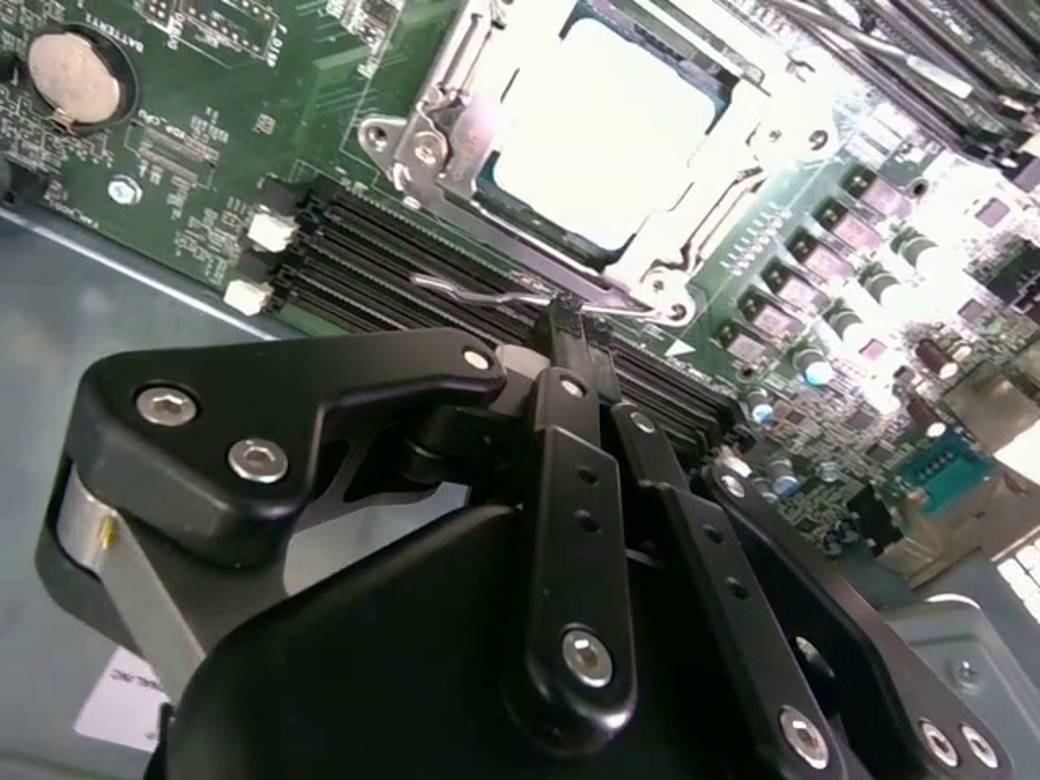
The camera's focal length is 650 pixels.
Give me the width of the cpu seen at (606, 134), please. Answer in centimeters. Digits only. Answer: 4
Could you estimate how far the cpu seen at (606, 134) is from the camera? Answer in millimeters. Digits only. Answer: 151
